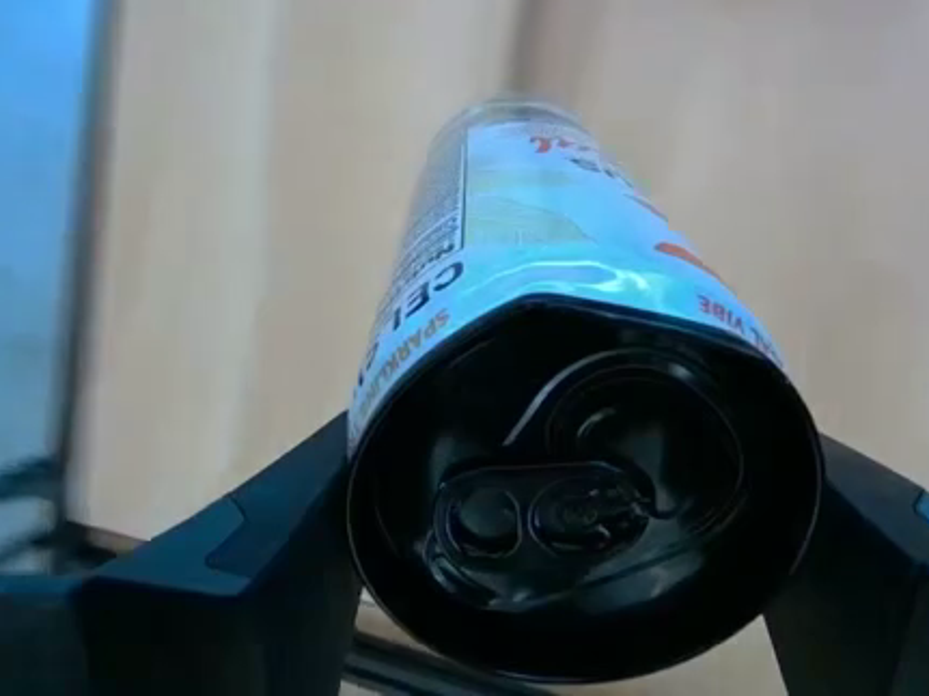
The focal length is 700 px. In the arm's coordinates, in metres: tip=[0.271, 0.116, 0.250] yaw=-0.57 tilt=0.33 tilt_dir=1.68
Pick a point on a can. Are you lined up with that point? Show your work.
Can: at (583, 490)
Spot straight below the gripper: (531, 437)
Error right in the picture ≈ 0.010 m
Error up in the picture ≈ 0.001 m
Picture right, in the arm's axes = (cos(yaw), sin(yaw)) = (cos(-0.57), sin(-0.57)) = (0.842, -0.540)
Picture up, in the arm's axes = (-sin(yaw), cos(yaw)) = (0.540, 0.842)
Move = error right × picture right + error up × picture up = 0.010 × (0.842, -0.540) + 0.001 × (0.540, 0.842) = (0.009, -0.005) m
New position = tip + move = (0.271, 0.116) + (0.009, -0.005) = (0.280, 0.111) m
Distance to move = √(0.009² + (-0.005)²) = 0.010 m
Lined up (within 0.02 m)? 0.010 < 0.02, so yes
